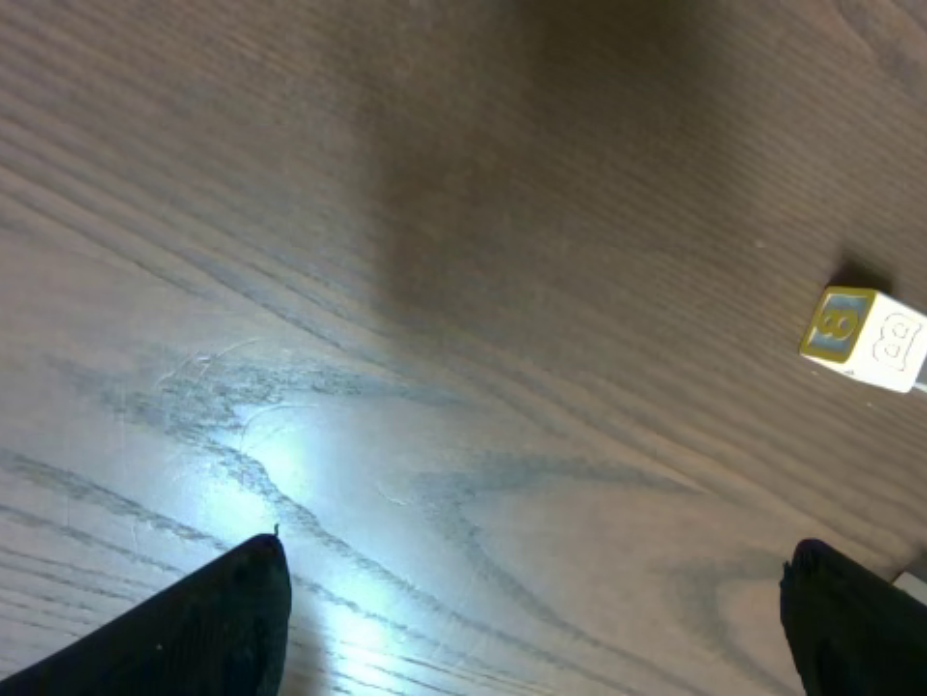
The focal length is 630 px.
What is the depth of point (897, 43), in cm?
24.3
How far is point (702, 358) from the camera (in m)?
0.24
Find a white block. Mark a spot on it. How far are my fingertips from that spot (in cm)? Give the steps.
Where the fingertips would meet: pixel (531, 571), depth: about 9.5 cm
White block: pixel (870, 335), depth: about 22.5 cm
Ahead = object depth - fingertip depth = 22.5 - 9.5 = 13.0 cm
Right of the fingertips: about 12.1 cm
Down from the fingertips: about -3.9 cm
Straight-line distance = sqrt(ahead^2 + right^2 + down^2) = sqrt(13.0^2 + 12.1^2 + (-3.9)^2) = 18.2 cm
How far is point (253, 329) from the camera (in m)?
0.21
